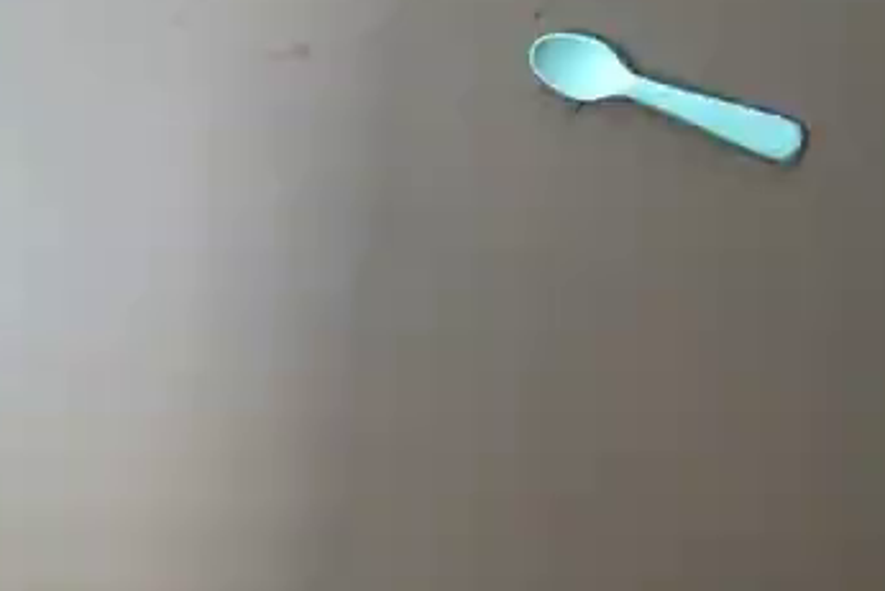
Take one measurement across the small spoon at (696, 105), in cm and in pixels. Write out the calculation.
True size ≈ 15.8 cm
Endpoints: (530, 50), (804, 142)
Apparent size = sqrt((804 - 530)^2 + (142 - 50)^2) = 289 px
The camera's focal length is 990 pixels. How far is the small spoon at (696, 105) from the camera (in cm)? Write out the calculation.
Depth = focal length * true size / apparent size = 990 * 15.8 / 289 = 54.1 cm
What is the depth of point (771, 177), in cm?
54.9
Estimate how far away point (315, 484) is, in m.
0.60
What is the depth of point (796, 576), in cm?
60.5
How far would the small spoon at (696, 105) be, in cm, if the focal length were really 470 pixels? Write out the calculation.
Depth = focal length * true size / apparent size = 470 * 15.8 / 289 = 25.7 cm
